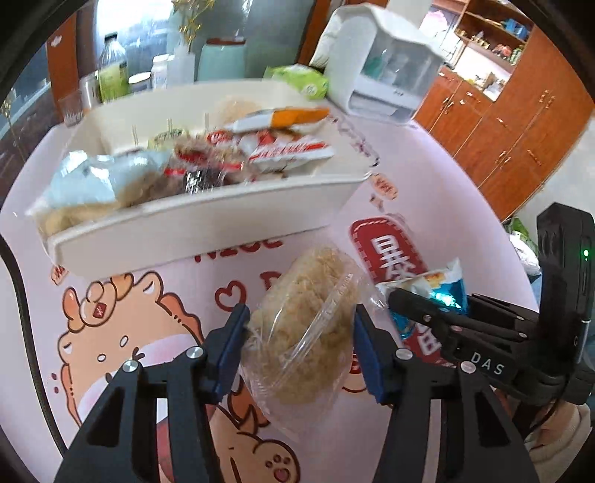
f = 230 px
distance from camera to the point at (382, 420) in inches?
6.5

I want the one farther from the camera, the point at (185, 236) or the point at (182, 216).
point at (185, 236)

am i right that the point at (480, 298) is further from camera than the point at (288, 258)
No

